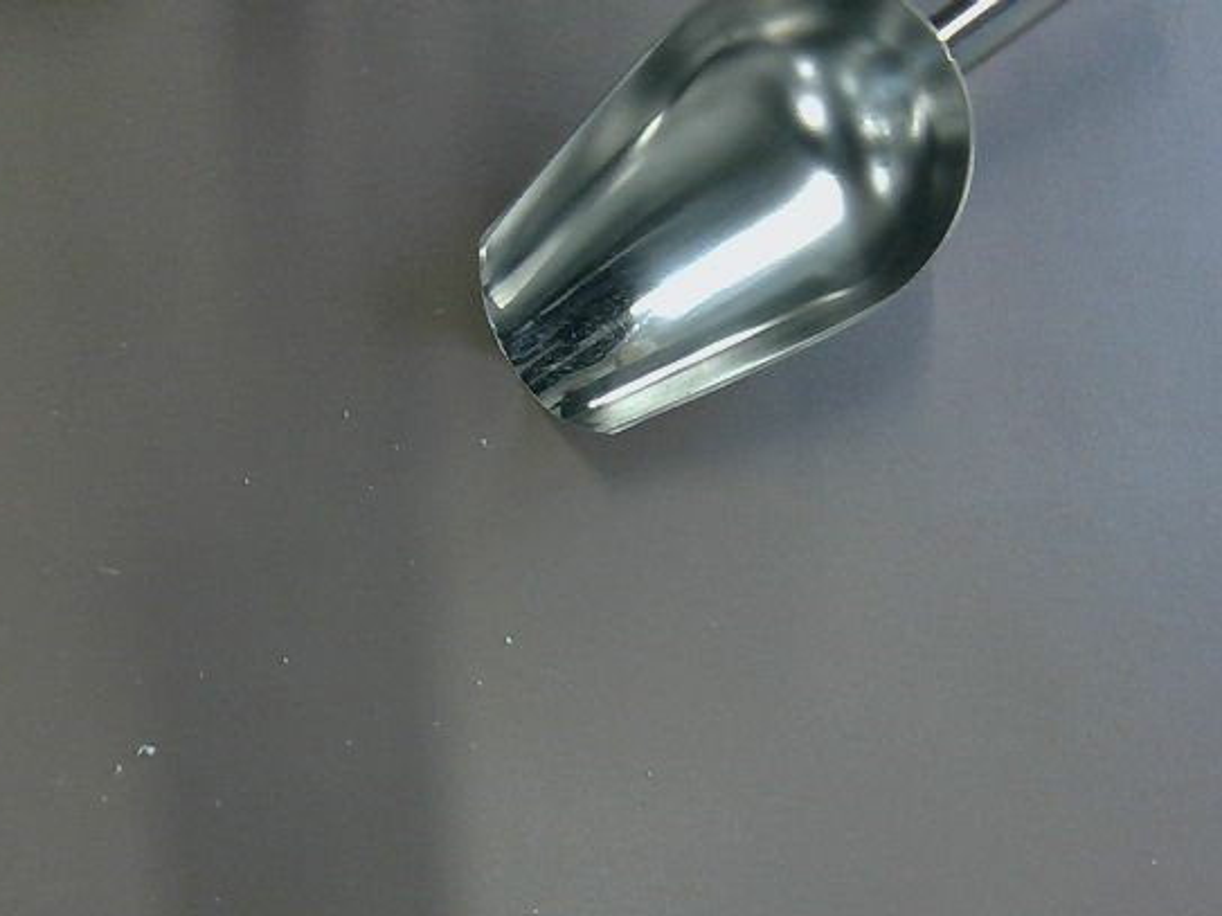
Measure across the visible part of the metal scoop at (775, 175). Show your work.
True size: about 9.6 cm
Edges: (651, 51), (893, 293)
Apparent size = sqrt((893 - 651)^2 + (293 - 51)^2) = 342 px
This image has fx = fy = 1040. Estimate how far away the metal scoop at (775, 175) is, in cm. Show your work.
Depth = focal length * true size / apparent size = 1040 * 9.6 / 342 = 29.2 cm
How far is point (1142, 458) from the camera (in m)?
0.332
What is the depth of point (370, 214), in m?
0.327
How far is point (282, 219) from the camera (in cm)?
32.6
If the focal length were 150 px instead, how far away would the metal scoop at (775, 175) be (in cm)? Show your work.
Depth = focal length * true size / apparent size = 150 * 9.6 / 342 = 4.2 cm
